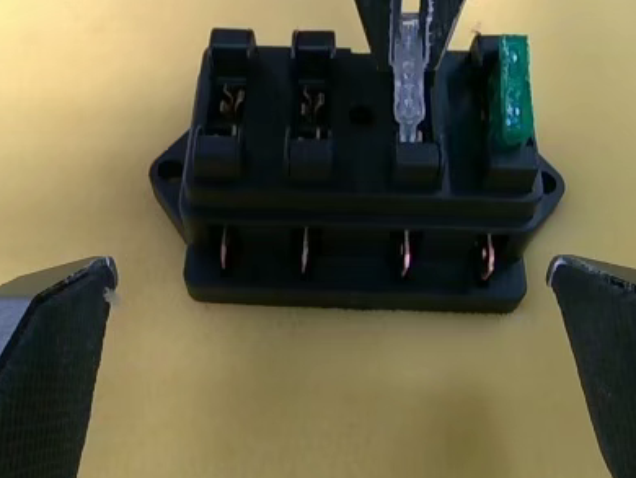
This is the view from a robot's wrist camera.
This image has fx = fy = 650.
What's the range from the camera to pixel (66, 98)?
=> 14.5 cm
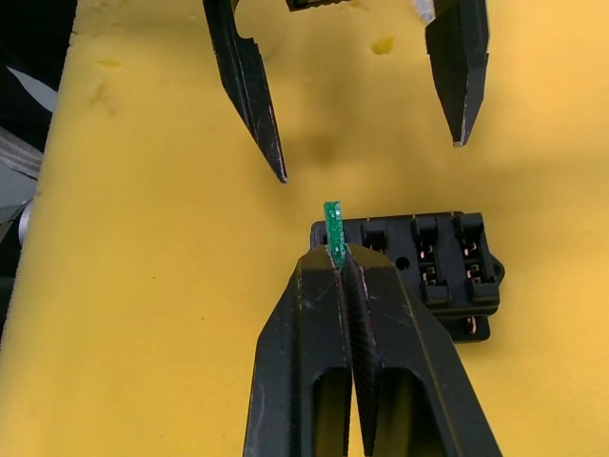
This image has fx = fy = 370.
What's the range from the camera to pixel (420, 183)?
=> 16.0 cm
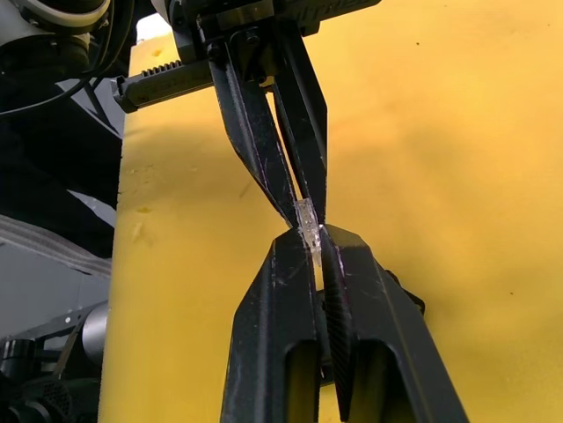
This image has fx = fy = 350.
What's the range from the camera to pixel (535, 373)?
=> 16.4 cm
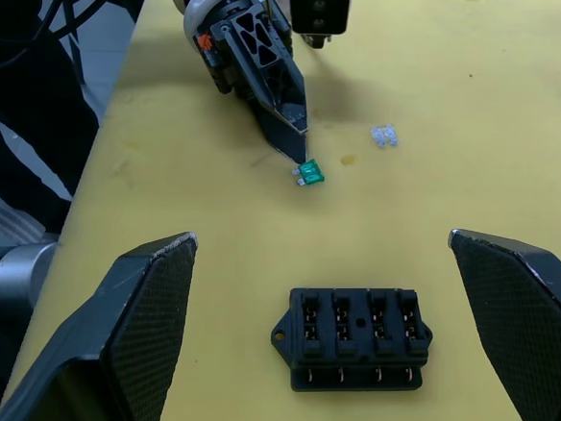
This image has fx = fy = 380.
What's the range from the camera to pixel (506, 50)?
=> 33.7 cm
